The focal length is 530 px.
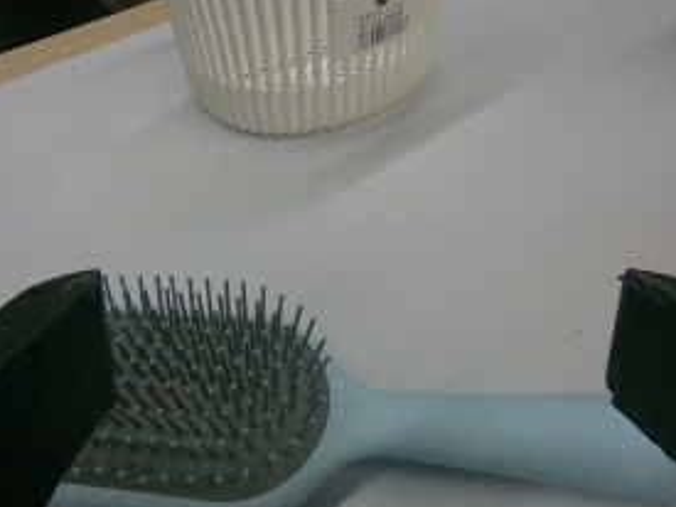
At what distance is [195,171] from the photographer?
279mm

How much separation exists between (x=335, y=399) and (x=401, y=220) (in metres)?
0.103

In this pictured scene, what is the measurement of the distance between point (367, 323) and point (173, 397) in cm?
8.2

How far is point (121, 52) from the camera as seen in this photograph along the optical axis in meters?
0.367

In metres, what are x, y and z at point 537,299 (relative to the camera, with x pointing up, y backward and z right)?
(-0.019, -0.226, 0.083)

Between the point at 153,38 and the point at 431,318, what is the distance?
0.301 metres

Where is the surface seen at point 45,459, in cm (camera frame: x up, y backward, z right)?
(-2.8, -7.0, -4.0)

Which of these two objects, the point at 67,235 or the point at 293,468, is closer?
the point at 293,468

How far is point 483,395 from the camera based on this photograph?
18.1 centimetres

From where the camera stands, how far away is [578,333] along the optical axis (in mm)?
213

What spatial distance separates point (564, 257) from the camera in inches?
9.50

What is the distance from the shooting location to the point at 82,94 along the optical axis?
33.1cm

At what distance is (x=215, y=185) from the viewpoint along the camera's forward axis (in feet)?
0.890

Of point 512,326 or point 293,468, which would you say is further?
point 512,326

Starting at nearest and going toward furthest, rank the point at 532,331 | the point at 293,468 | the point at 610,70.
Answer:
the point at 293,468, the point at 532,331, the point at 610,70

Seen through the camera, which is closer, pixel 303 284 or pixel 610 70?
pixel 303 284

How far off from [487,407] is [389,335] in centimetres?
5.2

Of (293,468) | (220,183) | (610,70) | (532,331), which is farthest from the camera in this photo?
(610,70)

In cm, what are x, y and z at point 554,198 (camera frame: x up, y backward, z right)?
(2.7, -26.5, 10.6)

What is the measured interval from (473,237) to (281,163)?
0.107 metres

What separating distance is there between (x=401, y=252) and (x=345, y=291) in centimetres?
3.4

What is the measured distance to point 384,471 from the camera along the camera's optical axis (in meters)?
0.176

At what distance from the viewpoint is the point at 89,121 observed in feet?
1.016
